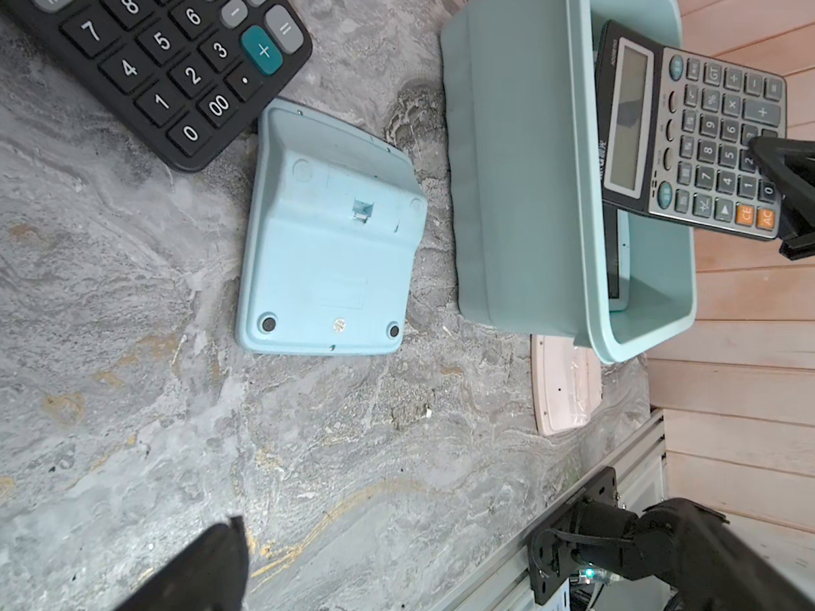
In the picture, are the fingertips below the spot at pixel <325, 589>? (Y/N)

N

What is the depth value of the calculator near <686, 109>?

14.4 in

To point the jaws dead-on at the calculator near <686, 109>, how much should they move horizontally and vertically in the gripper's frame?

right 7.2 in, then up 1.4 in

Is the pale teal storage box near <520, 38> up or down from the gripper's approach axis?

up

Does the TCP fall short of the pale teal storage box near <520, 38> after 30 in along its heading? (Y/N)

N

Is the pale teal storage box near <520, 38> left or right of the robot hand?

right

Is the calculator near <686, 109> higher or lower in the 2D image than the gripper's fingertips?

higher

